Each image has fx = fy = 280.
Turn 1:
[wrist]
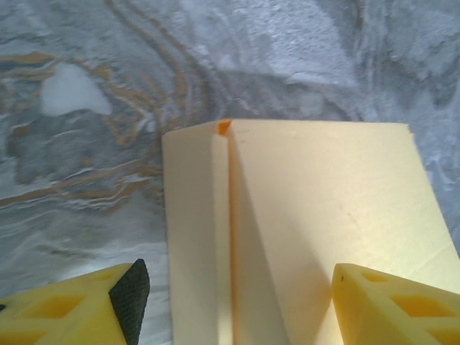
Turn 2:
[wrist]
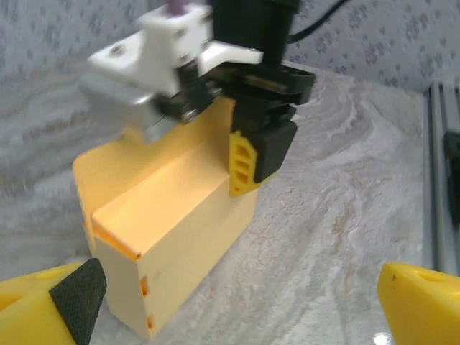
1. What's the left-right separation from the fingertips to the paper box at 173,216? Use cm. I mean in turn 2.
3.8 centimetres left
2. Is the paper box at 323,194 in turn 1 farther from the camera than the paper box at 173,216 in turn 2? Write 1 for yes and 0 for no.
0
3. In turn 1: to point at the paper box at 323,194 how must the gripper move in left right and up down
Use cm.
3.2 centimetres right / 2.0 centimetres up
